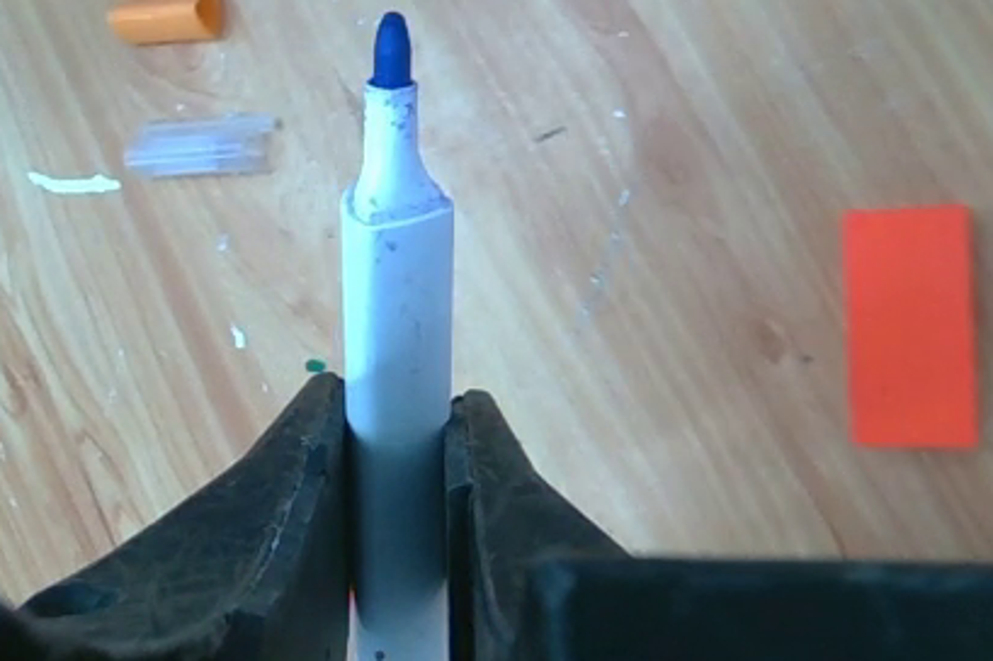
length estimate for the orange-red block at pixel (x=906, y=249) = 49mm.
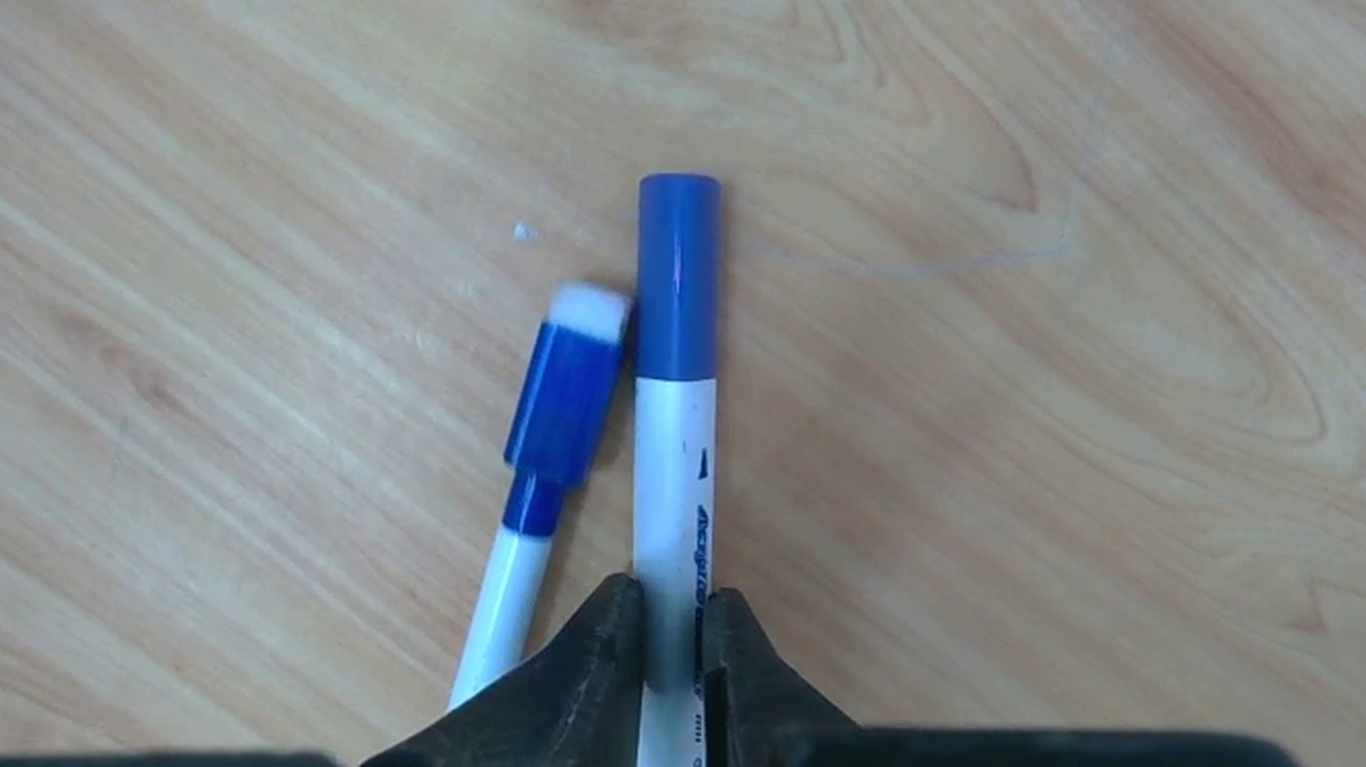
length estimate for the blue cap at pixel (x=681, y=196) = 29mm.
